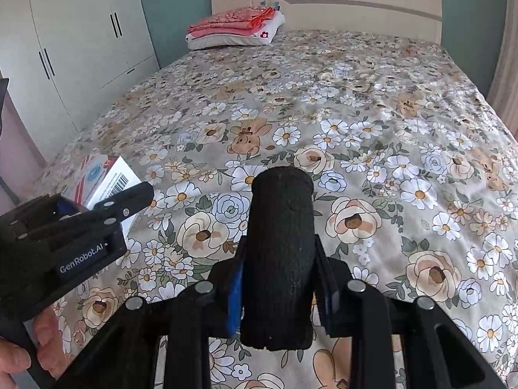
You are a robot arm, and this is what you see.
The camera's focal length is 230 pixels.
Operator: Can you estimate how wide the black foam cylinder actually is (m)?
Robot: 0.028
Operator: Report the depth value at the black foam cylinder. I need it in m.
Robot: 0.093
